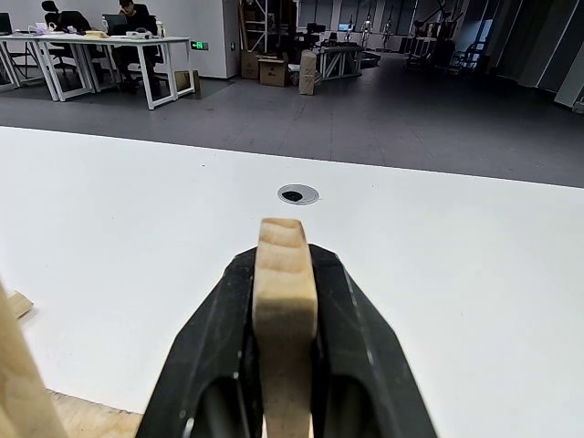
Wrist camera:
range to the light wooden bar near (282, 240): 0.078 metres
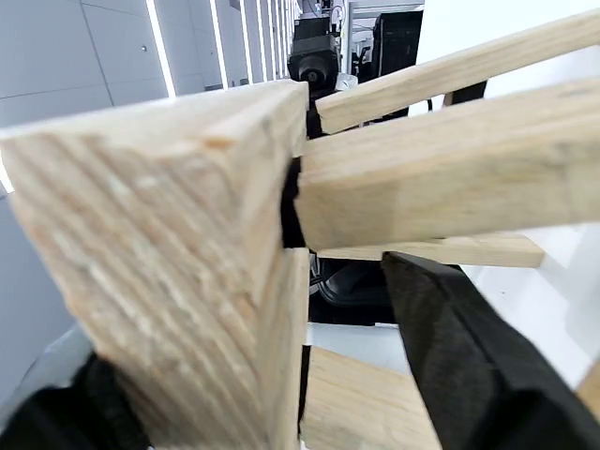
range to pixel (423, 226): 0.064 metres
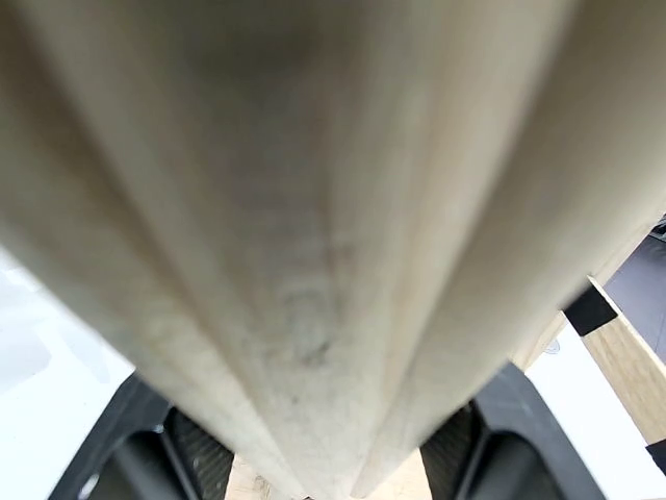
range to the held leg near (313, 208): 0.039 metres
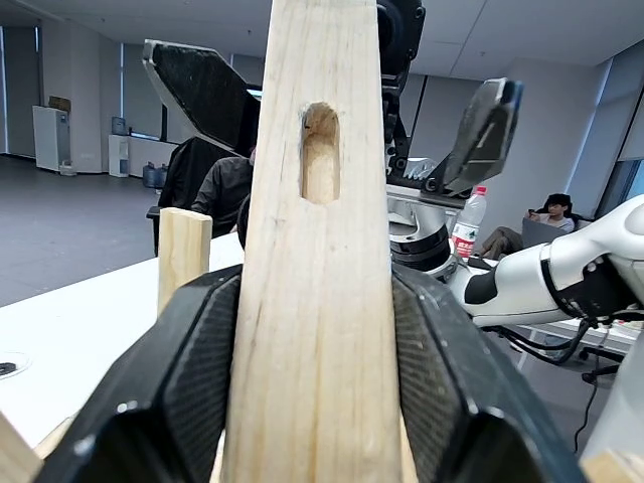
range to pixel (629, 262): 0.240 metres
